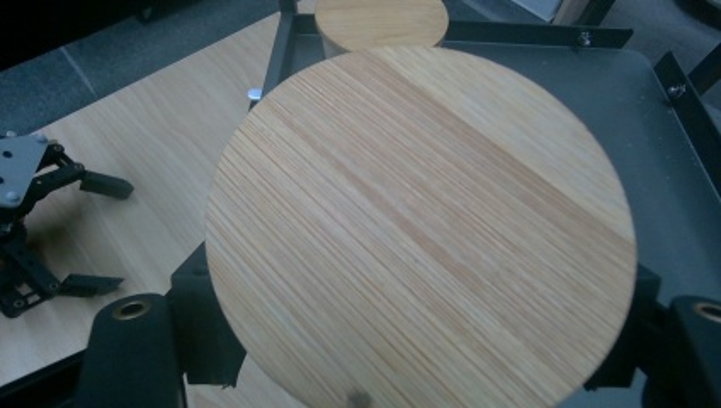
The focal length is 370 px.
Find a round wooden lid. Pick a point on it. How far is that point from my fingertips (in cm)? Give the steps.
Where the fingertips would meet: pixel (389, 225), depth ≈ 11.2 cm
Round wooden lid: pixel (422, 242), depth ≈ 6.1 cm
Forward = object depth - fingertip depth = 6.1 - 11.2 = -5.1 cm
Right of the fingertips ≈ 0.2 cm
Down from the fingertips ≈ 0.0 cm
Straight-line distance = √(forward² + right² + down²) = √((-5.1)² + 0.2² + 0.0²) = 5.1 cm
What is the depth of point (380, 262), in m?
0.060
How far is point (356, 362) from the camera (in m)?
0.056
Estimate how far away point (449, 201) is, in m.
0.063
